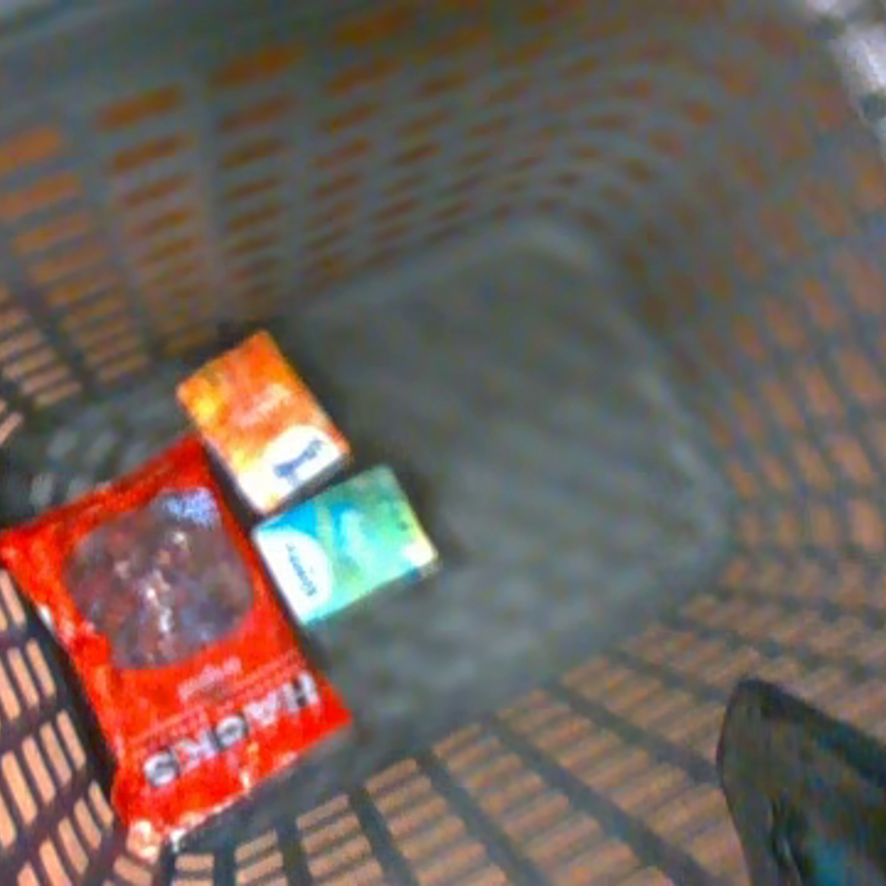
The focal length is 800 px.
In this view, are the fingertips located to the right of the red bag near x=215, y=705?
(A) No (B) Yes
B
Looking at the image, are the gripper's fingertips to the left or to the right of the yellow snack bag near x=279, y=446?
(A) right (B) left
A
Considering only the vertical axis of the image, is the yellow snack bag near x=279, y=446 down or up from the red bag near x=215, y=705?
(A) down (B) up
B
